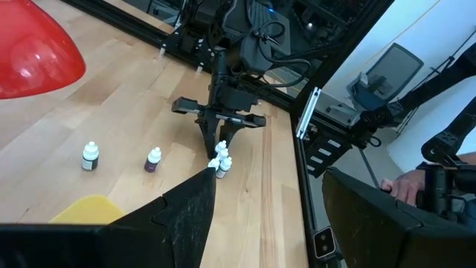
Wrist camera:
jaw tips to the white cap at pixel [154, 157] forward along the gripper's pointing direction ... 9.1 inches
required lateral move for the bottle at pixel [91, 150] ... left
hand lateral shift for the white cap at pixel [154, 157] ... left: 5.5 inches
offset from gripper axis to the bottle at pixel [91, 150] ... left: 8.1 inches, down: 2.7 inches
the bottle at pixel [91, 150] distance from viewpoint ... 12.4 inches
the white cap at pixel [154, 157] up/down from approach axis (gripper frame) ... down: 3.8 inches
